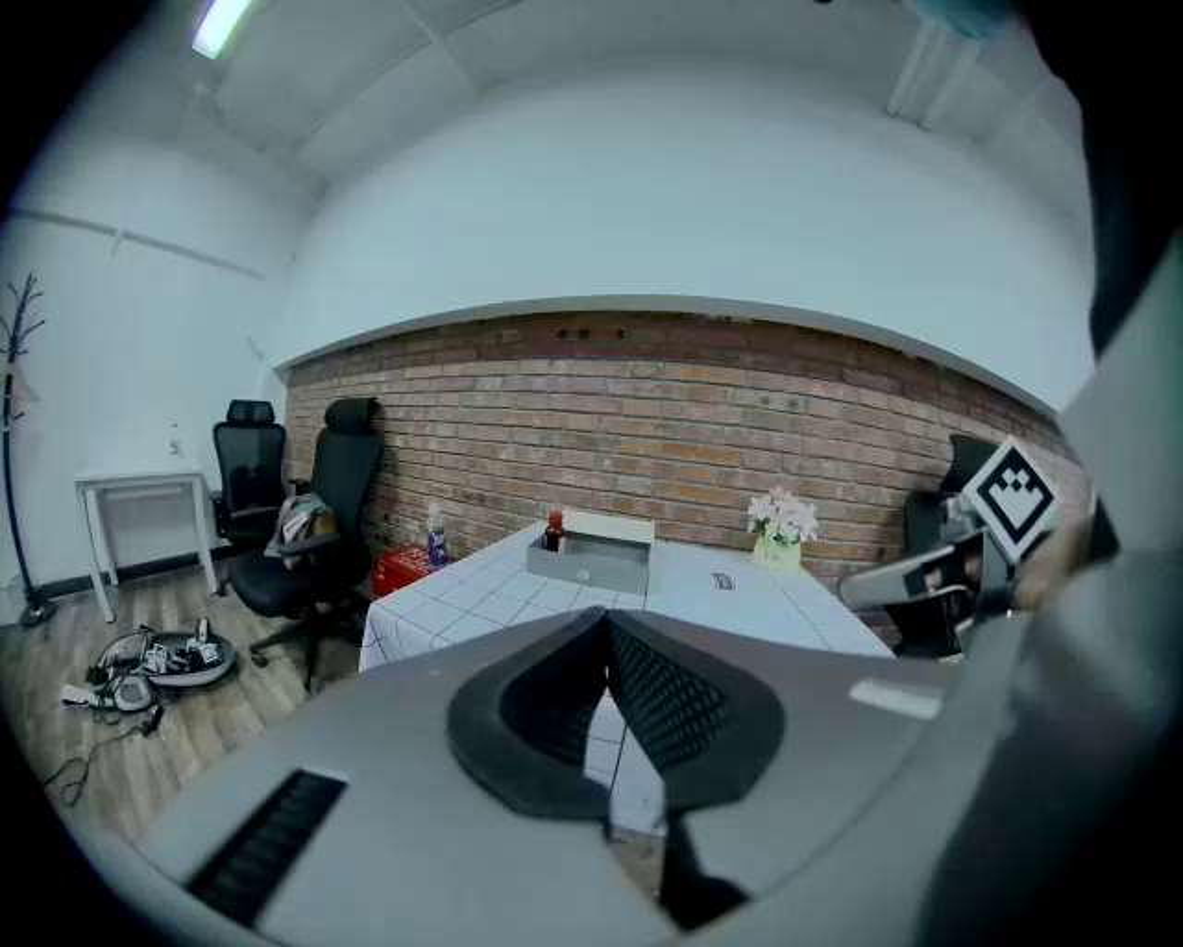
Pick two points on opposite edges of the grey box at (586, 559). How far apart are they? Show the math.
Real size ≈ 23.2 cm
Opposite edges: (527, 550), (647, 570)
Apparent size = sqrt((647 - 527)^2 + (570 - 550)^2) = 122 px
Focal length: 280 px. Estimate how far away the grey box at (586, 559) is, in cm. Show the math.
Distance from the camera = focal length * real size / apparent size = 280 * 23.2 / 122 = 53.2 cm
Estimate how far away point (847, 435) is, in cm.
66.5
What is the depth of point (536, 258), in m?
0.729
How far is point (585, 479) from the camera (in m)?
0.873
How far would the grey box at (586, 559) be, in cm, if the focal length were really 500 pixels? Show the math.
Distance from the camera = focal length * real size / apparent size = 500 * 23.2 / 122 = 95.1 cm
